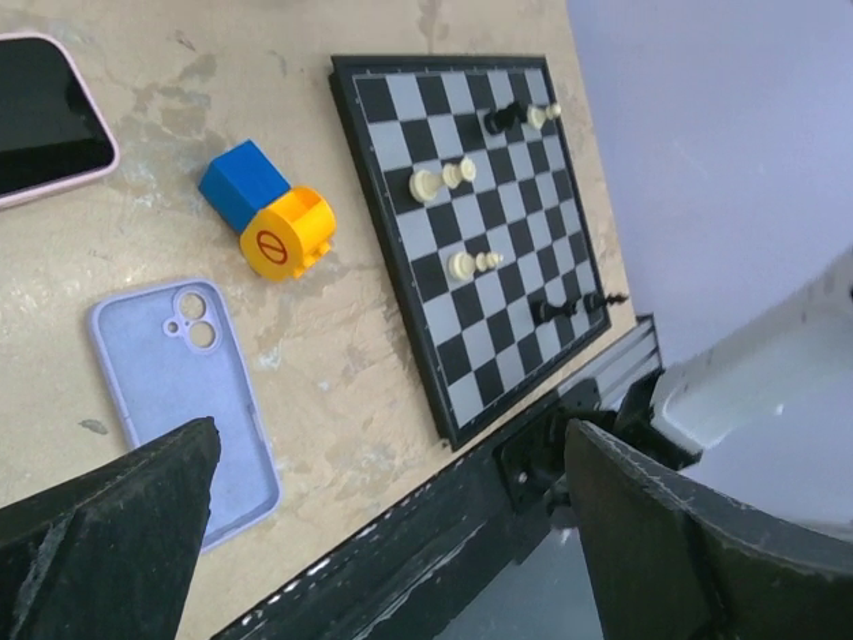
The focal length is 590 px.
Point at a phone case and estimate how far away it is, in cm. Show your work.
Pixel: (178, 381)
Opposite edges: (128, 434), (252, 392)
Size in the image = sqrt((252 - 128)^2 + (434 - 392)^2) = 131 px
Actual size: about 7.5 cm
Depth = focal length * actual size / size in the image = 590 * 7.5 / 131 = 33.8 cm
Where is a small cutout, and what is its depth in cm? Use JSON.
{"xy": [202, 335], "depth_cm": 35.0}
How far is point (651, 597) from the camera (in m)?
0.093
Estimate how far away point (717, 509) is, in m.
0.087
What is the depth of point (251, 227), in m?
0.354
